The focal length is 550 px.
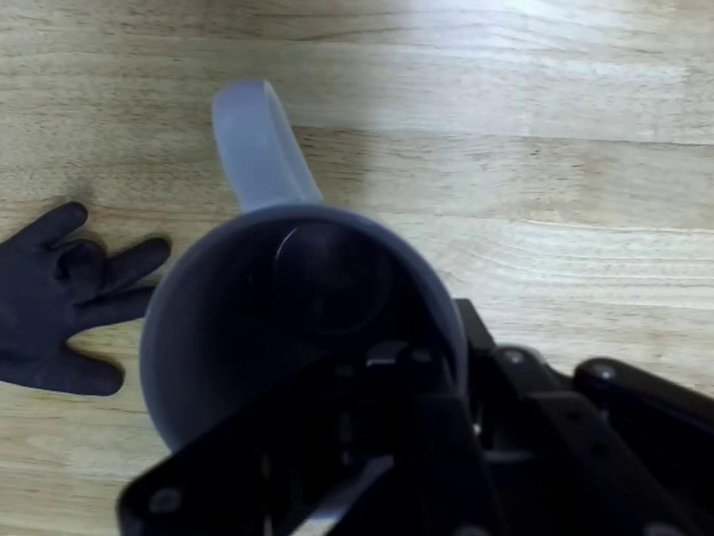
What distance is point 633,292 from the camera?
357 millimetres

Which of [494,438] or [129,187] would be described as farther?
[129,187]

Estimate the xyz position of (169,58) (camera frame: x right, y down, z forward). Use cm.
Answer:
(-11.7, -13.1, 33.7)

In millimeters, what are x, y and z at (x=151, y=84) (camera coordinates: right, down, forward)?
(-130, -115, 340)

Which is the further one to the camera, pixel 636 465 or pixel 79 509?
pixel 79 509

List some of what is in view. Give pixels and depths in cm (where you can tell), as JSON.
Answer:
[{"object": "handle", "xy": [256, 145]}, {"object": "black glove", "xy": [21, 320], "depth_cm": 35.3}]

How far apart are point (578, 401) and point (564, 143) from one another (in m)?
0.273

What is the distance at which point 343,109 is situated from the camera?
0.340 metres

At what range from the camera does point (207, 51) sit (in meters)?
0.336

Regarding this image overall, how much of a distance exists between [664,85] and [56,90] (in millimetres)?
375

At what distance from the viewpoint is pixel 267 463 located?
95mm

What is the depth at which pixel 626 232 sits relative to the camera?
35.0 cm

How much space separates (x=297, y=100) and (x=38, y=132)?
0.557 ft

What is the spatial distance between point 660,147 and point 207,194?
28.4 centimetres

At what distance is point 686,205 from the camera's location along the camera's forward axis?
1.137 ft

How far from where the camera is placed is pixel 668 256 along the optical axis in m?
0.352

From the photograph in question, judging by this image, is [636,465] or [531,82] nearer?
[636,465]

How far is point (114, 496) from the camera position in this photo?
394 mm
